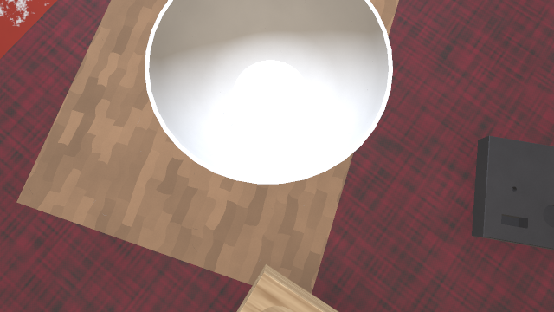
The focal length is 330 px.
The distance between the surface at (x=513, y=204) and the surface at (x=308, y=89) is 19.6cm.
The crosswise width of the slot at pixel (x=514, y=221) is 0.8cm.
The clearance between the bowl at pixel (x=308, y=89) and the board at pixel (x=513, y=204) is 11.4cm.
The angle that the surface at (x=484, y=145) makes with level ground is 89°.
